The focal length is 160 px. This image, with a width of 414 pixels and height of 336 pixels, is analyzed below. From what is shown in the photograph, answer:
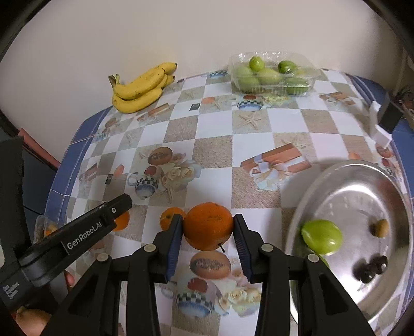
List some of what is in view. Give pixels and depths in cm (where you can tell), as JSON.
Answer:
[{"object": "round metal tray", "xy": [362, 297]}, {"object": "green fruit", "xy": [321, 236], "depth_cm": 12.8}]

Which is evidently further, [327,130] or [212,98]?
[212,98]

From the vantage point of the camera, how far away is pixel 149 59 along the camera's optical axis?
1.143 feet

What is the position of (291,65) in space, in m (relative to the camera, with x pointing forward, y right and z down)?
(0.259, 0.195, -0.258)

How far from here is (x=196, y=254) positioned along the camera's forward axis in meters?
0.188

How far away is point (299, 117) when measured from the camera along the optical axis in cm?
23.2

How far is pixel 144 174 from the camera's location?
272 millimetres

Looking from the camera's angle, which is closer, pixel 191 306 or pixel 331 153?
pixel 191 306

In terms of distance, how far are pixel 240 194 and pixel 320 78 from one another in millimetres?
370

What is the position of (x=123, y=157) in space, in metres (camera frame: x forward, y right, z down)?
(0.313, -0.180, -0.045)

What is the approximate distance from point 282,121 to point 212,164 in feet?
0.471

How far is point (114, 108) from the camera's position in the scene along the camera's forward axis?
46.6 centimetres

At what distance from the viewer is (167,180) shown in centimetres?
25.1

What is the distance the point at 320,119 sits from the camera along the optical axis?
218mm

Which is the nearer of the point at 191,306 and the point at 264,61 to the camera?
the point at 191,306

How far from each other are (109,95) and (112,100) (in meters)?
0.136

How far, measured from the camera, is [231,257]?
0.174 m

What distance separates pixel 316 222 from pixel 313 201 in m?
0.026
